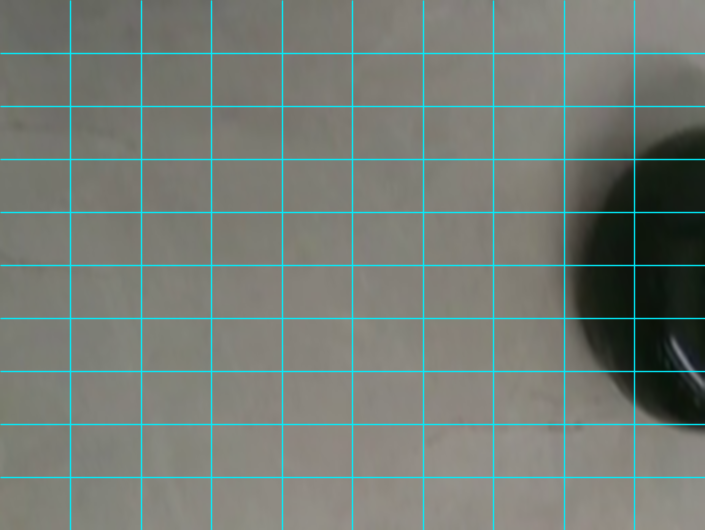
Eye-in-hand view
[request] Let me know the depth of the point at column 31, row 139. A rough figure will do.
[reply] 12 centimetres.
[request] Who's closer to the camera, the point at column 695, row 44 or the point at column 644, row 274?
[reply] The point at column 644, row 274.
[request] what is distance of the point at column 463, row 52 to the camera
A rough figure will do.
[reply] 16 centimetres.
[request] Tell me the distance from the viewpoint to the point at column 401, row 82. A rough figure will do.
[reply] 15 centimetres.
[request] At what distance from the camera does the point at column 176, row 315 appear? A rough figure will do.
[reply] 13 centimetres.
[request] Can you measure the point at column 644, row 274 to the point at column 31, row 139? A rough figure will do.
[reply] 9 centimetres.
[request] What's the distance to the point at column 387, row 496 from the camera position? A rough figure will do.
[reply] 15 centimetres.
